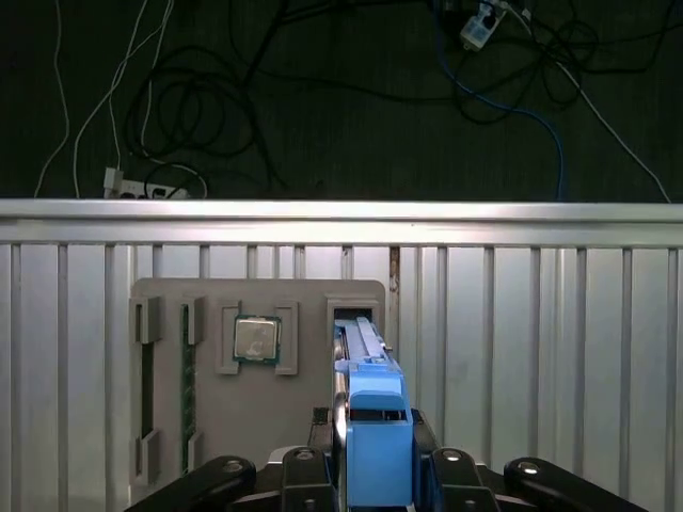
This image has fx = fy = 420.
- width check, the processor chip vs 5.5 cm: is it wider
Yes or no?
- No
- If I'm looking through this camera, how far away is the processor chip? Round it. Reply in plain English.
- The camera is 33 cm from the processor chip.
